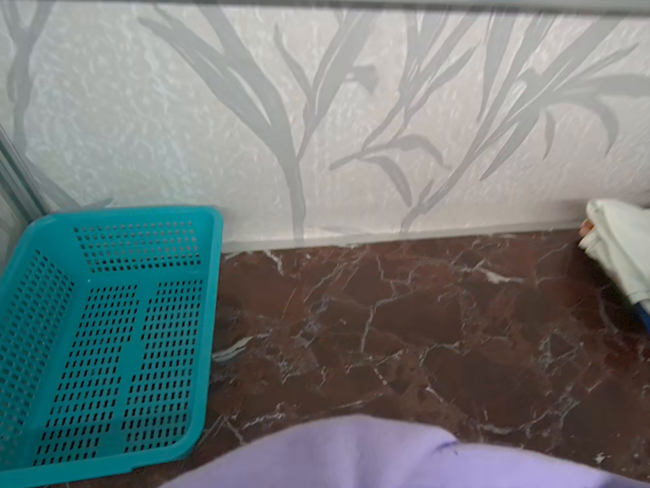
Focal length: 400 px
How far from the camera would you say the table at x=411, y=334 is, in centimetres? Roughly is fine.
~60cm
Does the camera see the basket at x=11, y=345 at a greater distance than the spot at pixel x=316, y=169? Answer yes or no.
No
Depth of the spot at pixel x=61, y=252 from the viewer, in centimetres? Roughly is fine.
~63cm
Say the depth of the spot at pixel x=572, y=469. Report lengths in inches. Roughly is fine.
~4in
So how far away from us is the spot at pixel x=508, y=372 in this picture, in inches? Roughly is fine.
~22in
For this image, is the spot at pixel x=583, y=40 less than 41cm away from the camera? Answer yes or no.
No
